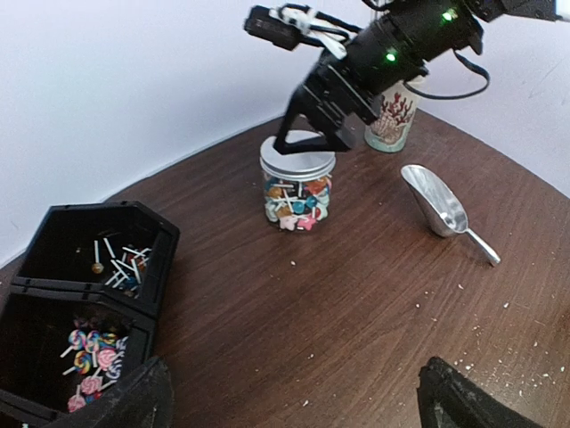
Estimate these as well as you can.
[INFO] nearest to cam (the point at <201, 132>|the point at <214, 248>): The point at <214, 248>
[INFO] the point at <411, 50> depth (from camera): 19.4 cm
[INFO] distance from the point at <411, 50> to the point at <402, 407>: 31.0 cm
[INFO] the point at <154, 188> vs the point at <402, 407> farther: The point at <154, 188>
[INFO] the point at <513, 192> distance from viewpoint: 44.3 cm
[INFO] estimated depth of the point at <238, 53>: 46.8 cm
